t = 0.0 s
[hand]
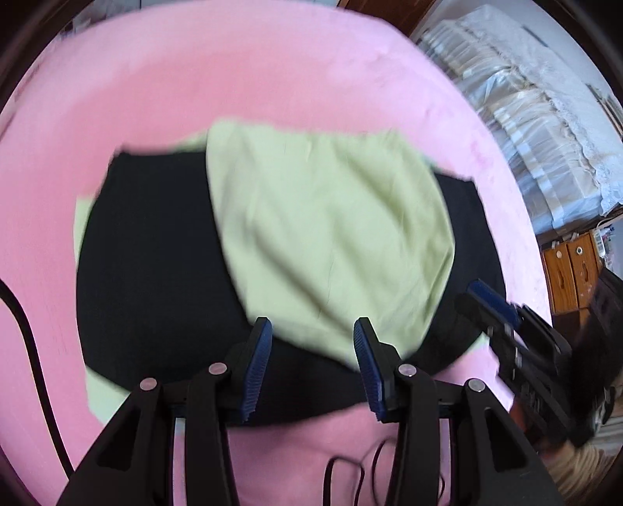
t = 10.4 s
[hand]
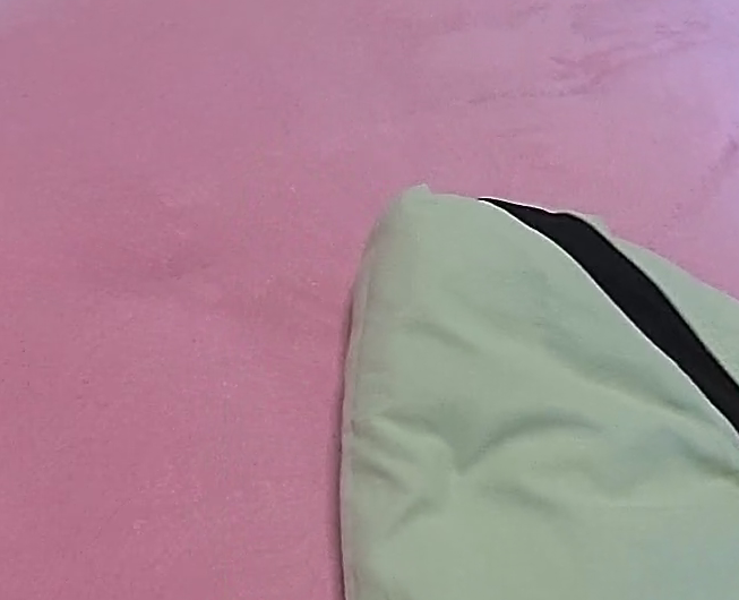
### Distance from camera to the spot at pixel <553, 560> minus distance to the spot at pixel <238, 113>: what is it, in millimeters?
-186 mm

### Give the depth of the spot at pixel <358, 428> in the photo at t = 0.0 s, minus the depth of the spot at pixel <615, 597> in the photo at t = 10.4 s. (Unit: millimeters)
-32 mm

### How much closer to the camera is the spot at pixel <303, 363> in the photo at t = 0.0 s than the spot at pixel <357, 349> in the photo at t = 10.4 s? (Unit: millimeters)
106 mm

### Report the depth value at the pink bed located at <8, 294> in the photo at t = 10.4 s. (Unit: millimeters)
340 mm

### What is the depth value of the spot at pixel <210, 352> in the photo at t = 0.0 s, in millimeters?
179 mm

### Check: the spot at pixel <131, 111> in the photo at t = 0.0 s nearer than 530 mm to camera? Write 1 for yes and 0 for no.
1

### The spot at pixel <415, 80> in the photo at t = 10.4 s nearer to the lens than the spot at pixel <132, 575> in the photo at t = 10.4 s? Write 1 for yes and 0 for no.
0

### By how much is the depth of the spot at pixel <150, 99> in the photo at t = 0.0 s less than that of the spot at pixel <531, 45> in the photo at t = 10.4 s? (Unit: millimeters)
285 mm

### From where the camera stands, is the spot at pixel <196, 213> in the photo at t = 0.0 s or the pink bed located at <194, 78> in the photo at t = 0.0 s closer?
the spot at pixel <196, 213> in the photo at t = 0.0 s

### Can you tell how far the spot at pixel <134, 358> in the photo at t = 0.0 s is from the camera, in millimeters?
154 mm

